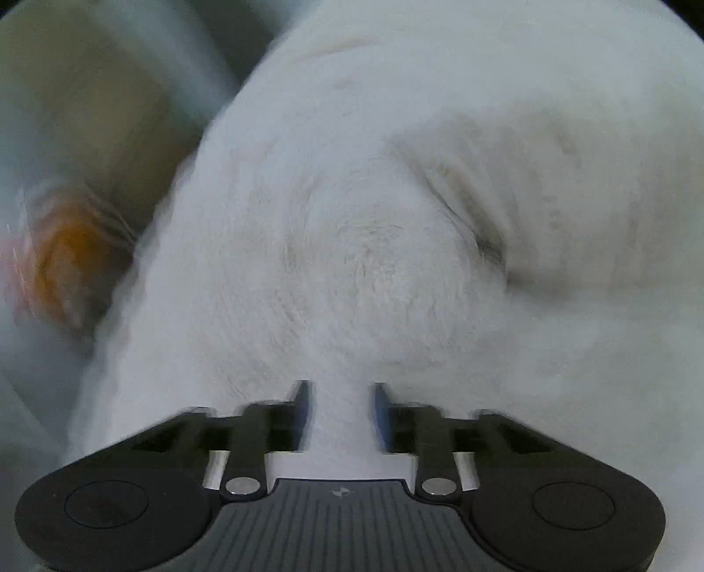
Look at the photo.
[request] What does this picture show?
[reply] It shows a close view of soft, fuzzy whitish material with folds in it, seen beyond the two dark fingers of your gripper.
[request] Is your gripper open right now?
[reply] Yes, there is a gap between its two fingers.
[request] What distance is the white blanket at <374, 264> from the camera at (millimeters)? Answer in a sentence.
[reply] As far as I can tell, the white blanket at <374, 264> is 240 mm from the camera.
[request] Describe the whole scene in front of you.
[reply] A pale, fluffy material fills most of the view, with a shadowed fold towards the upper right. Your black gripper is at the bottom with its fingers apart. On the left, the background is blurry and greyish, with an orange patch that is too unclear to identify.
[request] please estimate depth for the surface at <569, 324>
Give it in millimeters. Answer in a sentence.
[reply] From the viewpoint of this photo, the surface at <569, 324> is 184 mm away.
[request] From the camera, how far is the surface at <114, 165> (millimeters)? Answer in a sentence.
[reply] The camera is separated from the surface at <114, 165> by 612 mm.
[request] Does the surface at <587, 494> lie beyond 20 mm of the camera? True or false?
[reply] true
